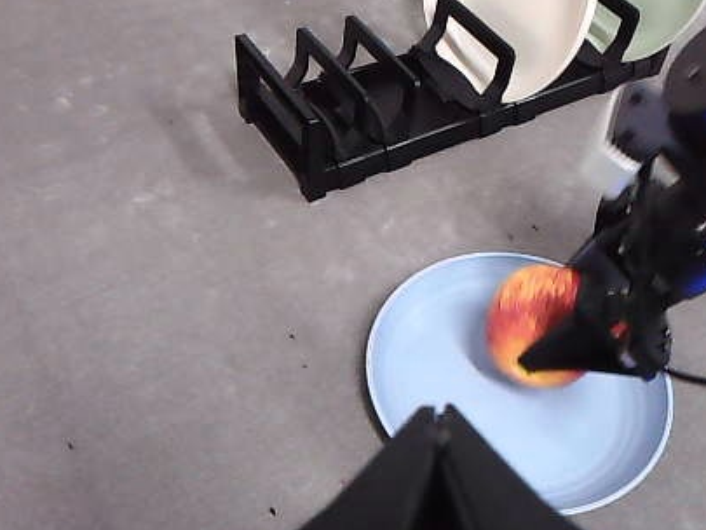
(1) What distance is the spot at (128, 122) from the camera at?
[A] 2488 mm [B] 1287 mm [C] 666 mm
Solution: C
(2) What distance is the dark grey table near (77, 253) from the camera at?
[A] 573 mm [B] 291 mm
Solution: A
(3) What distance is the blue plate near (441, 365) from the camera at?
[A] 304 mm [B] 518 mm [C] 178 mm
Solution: B
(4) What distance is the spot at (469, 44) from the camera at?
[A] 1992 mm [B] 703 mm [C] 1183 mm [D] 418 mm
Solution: B
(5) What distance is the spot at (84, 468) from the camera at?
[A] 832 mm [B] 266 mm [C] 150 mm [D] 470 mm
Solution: D
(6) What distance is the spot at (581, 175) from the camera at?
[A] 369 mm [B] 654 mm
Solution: B
